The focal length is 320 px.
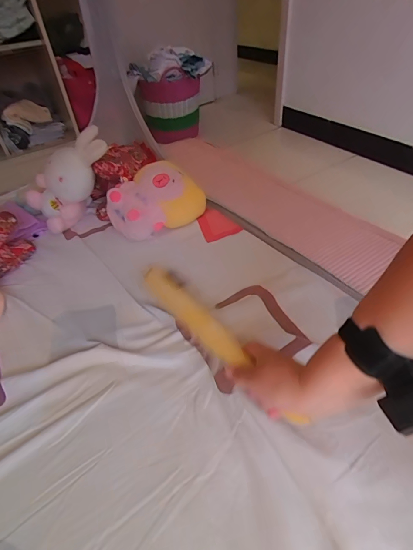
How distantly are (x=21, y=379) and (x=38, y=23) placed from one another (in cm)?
159.1

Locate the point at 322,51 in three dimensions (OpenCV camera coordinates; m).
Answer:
(0.537, -1.039, 1.505)

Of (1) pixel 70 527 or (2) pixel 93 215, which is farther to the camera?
(2) pixel 93 215

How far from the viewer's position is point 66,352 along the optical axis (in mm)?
534

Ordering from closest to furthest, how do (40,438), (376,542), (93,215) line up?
(376,542), (40,438), (93,215)

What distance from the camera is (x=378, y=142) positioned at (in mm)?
1520

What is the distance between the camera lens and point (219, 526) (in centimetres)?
36.0

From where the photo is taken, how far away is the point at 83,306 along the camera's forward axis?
2.003 feet

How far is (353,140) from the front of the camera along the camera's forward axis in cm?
156.3

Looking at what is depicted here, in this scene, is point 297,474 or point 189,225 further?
point 189,225

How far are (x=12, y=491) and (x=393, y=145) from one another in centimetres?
177.2

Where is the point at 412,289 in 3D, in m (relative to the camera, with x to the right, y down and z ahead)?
(0.176, 0.012, 0.277)

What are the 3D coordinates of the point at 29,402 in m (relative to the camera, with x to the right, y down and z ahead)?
(-0.261, 0.188, 0.478)

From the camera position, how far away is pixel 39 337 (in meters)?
0.560

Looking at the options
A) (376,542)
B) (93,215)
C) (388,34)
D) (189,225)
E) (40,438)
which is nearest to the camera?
(376,542)

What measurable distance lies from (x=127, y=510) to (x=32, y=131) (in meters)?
1.780

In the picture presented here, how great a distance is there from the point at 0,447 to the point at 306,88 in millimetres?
1854

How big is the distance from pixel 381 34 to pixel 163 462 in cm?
159.7

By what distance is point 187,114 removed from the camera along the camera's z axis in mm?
1814

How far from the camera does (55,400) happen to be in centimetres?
48.0

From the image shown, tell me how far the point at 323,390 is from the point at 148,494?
24.7 cm

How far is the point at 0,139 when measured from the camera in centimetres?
156.8

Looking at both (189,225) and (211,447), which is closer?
(211,447)
